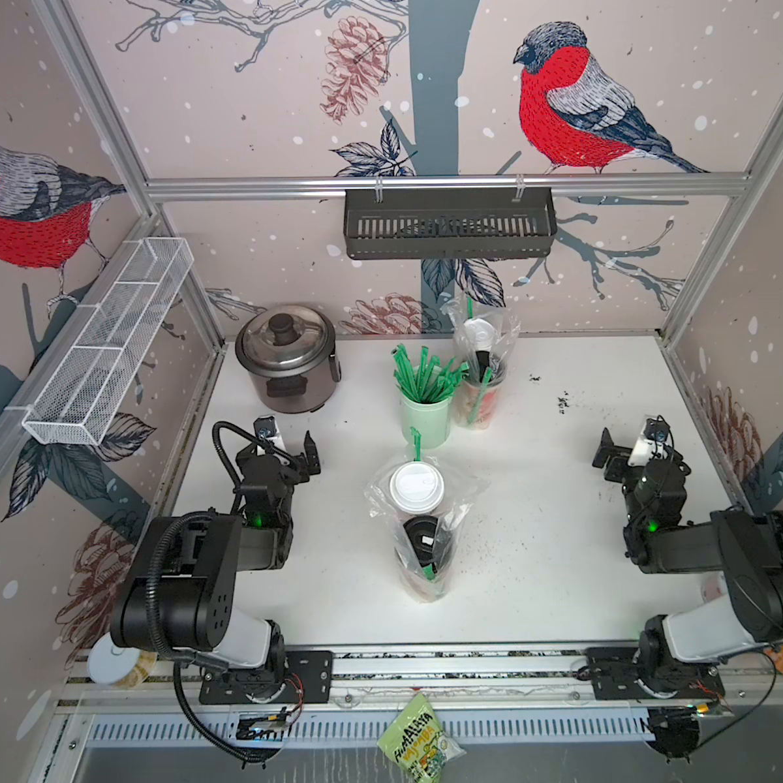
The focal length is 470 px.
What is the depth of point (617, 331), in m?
1.27
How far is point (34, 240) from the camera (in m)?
0.71
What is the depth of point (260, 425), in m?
0.80
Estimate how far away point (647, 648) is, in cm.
67.1
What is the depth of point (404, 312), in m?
1.23
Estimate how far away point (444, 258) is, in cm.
111.7
